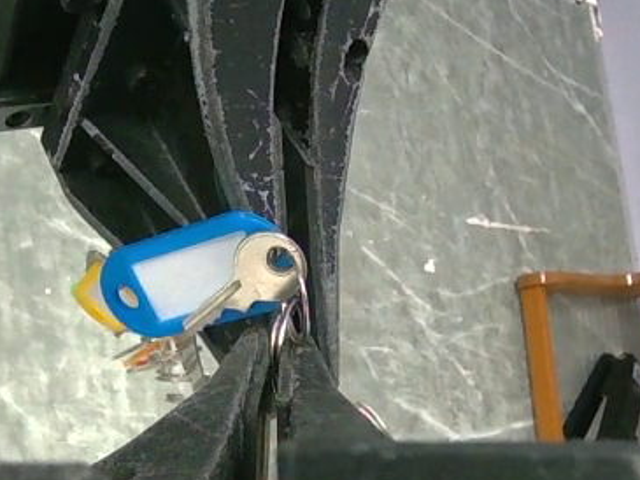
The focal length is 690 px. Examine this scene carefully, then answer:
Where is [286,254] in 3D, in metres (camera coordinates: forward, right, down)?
(0.142, -0.007, 0.003)

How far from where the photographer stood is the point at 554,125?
0.73 meters

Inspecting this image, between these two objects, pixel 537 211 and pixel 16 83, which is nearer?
pixel 16 83

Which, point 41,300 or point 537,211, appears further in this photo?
point 537,211

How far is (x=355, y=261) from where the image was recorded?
570mm

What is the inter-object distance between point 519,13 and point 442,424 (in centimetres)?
45.3

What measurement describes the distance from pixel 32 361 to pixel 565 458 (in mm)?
449

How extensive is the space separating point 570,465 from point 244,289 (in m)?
0.11

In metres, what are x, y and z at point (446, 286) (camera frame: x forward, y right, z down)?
(0.609, 0.111, 0.041)

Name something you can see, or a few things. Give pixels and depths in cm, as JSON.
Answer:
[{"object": "blue-tag key", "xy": [193, 277], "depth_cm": 14.1}]

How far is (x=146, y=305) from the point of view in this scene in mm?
142

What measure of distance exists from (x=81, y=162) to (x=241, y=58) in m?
0.06

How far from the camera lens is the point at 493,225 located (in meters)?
0.66

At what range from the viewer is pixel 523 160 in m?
0.70

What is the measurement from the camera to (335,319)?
161 mm

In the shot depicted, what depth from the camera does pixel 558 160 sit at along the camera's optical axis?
0.72 m

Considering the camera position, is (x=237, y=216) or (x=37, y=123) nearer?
(x=237, y=216)

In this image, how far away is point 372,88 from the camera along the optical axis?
62.7 cm
